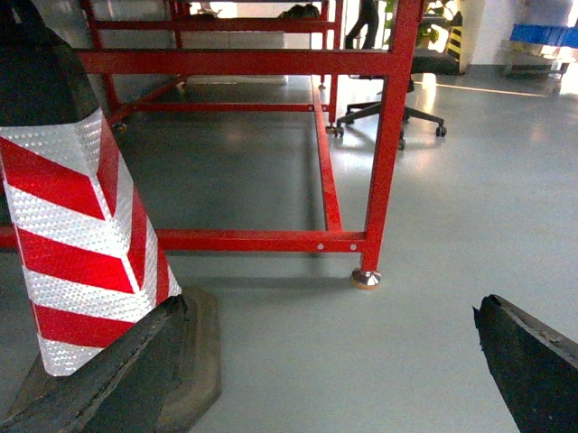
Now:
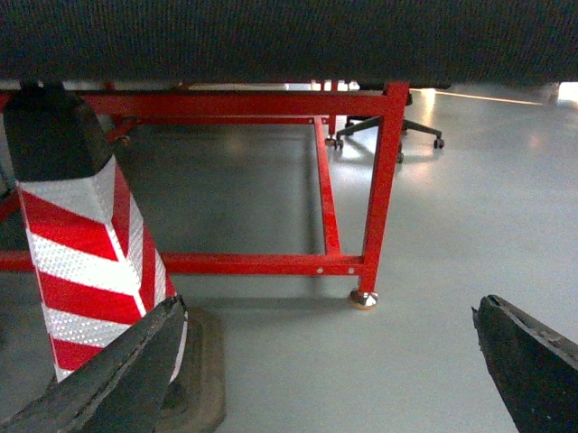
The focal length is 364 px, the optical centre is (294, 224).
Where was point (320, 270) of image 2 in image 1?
[320, 246]
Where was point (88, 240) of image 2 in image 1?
[72, 195]
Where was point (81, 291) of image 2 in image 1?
[65, 252]
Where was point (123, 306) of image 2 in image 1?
[110, 270]
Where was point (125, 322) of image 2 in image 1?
[112, 288]
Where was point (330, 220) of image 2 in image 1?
[331, 199]
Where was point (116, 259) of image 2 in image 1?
[102, 217]
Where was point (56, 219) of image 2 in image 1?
[36, 170]
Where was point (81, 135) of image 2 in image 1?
[63, 77]
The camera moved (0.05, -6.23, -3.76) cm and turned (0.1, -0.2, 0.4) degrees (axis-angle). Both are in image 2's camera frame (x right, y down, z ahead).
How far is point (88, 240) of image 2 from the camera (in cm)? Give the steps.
Match in image 1: (72, 195)
Lens distortion: small
Corrected for the turn = (72, 195) rotated by (-0.1, 0.2, -0.4) degrees = (74, 197)
Shift in y = 197 - 240 = -43 px
Pixels from centre = 197 - 224 = -27 px
Depth = (focal length × move down - pixels from centre × move ahead) / shift = (364 × (-6.23) - (-27) × (-3.76)) / (-43) = (-2267.72 - 101.52) / (-43) = -2369.24 / (-43) = 55.1 cm
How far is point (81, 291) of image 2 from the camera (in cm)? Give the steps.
Match in image 1: (65, 252)
Lens distortion: small
Corrected for the turn = (65, 252) rotated by (-0.1, 0.2, -0.4) degrees = (67, 254)
Shift in y = 254 - 291 = -37 px
Pixels from centre = 254 - 224 = 30 px
Depth = (focal length × move down - pixels from centre × move ahead) / shift = (364 × (-6.23) - 30 × (-3.76)) / (-37) = (-2267.72 - (-112.8)) / (-37) = -2154.92 / (-37) = 58.2 cm
